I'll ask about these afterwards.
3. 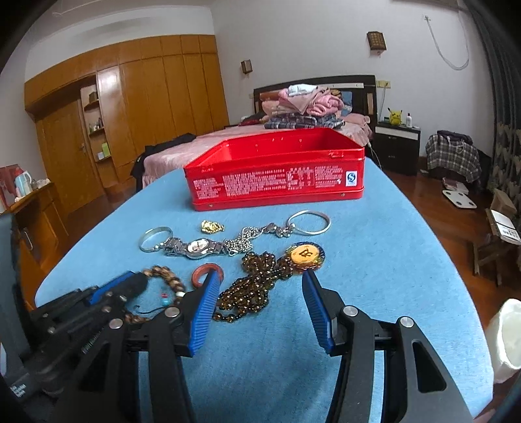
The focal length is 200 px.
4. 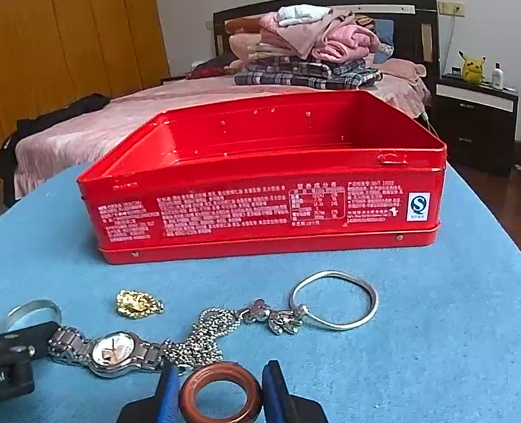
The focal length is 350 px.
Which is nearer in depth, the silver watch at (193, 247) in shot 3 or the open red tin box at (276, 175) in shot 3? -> silver watch
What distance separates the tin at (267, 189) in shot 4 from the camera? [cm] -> 21.1
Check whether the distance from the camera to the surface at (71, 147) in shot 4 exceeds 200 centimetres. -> no
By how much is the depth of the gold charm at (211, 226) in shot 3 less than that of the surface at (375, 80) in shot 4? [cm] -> 119.3
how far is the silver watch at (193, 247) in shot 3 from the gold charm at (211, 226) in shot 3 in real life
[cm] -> 4.2
